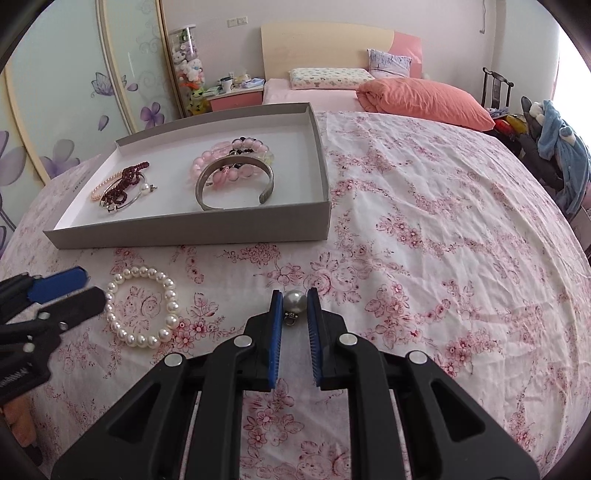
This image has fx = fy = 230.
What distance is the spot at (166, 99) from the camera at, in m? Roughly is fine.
1.51 m
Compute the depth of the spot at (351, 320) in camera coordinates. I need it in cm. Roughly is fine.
12 cm
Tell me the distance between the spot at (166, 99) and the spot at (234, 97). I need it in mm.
667 mm
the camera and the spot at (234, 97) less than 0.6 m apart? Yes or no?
No
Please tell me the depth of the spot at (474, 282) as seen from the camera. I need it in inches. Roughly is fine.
5 in
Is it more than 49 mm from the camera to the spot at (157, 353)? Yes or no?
Yes
